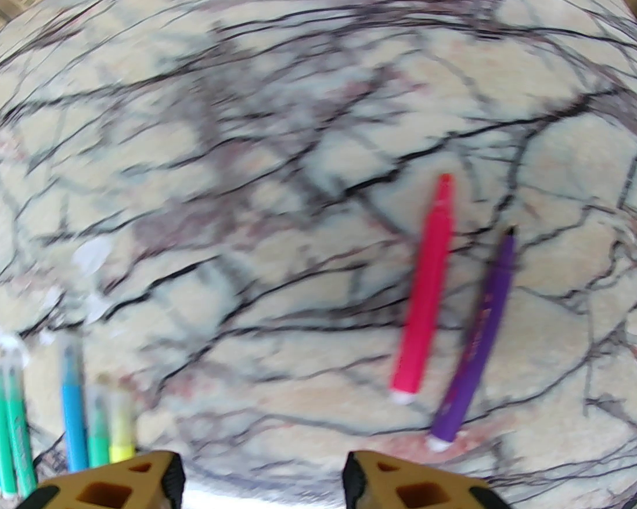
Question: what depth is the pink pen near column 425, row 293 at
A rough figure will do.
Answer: ~7in

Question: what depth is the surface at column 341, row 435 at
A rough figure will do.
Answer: ~8in

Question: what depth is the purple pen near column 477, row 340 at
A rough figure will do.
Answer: ~7in

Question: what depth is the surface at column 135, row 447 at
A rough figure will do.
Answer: ~8in

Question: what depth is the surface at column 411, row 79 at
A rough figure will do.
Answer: ~9in

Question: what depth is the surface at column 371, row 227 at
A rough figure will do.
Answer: ~8in

